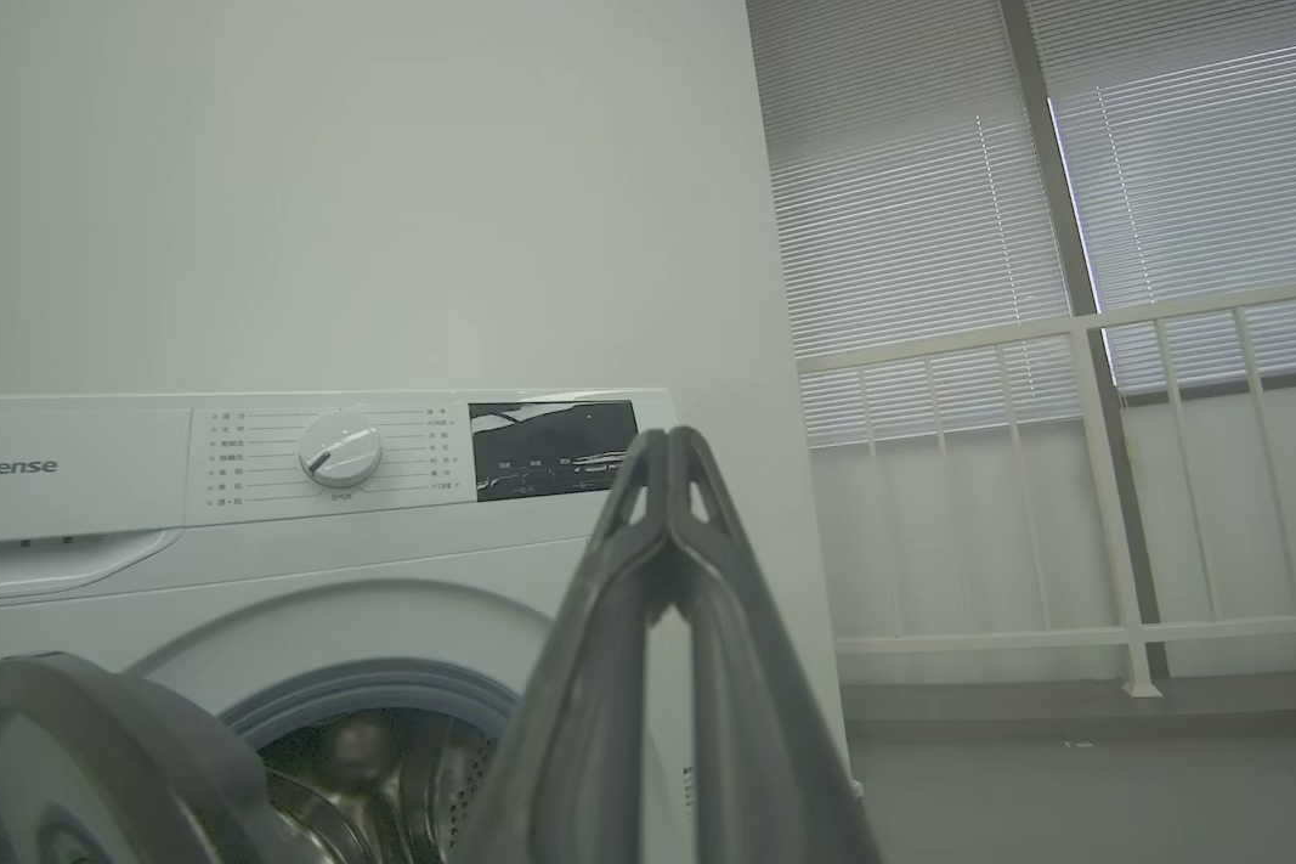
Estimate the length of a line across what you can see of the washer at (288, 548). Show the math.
Actual size ≈ 27.2 cm
Endpoints: (286, 393), (292, 769)
Size in the image = √((292 − 286)² + (769 − 393)²) = 376 px
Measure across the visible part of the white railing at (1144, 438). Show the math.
Actual size ≈ 85.0 cm
Endpoints: (1126, 309), (1174, 641)
Size in the image = √((1174 − 1126)² + (641 − 309)²) = 335 px
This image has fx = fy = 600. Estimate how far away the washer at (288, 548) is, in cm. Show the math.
Depth = focal length × actual size ÷ size in the image = 600 × 27.2 ÷ 376 = 43.4 cm
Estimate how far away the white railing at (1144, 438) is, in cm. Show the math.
Depth = focal length × actual size ÷ size in the image = 600 × 85.0 ÷ 335 = 152.2 cm
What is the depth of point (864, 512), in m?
1.81
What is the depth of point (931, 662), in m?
1.74
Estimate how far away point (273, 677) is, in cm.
41.3
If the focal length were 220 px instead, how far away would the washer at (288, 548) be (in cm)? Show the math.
Depth = focal length × actual size ÷ size in the image = 220 × 27.2 ÷ 376 = 15.9 cm
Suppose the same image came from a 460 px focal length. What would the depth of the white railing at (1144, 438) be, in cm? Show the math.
Depth = focal length × actual size ÷ size in the image = 460 × 85.0 ÷ 335 = 116.7 cm
